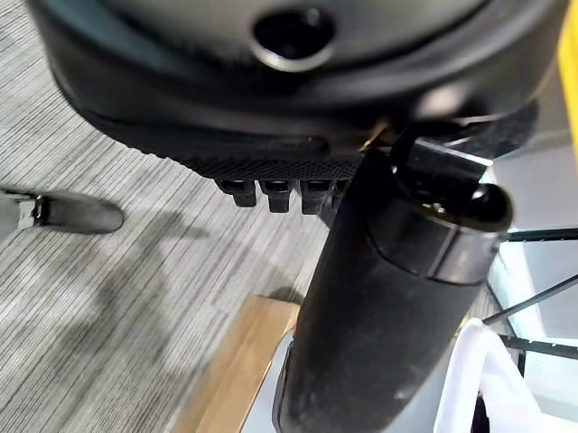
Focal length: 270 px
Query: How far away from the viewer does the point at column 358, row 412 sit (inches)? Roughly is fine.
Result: About 3 inches.
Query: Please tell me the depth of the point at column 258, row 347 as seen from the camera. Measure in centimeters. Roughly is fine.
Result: About 51 centimeters.
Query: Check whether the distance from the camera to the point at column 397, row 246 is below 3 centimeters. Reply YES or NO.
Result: NO.
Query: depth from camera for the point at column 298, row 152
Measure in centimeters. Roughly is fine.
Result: About 7 centimeters.
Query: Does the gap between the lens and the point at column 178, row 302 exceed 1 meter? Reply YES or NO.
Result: NO.
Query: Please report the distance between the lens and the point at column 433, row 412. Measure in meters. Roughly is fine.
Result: About 0.26 meters.
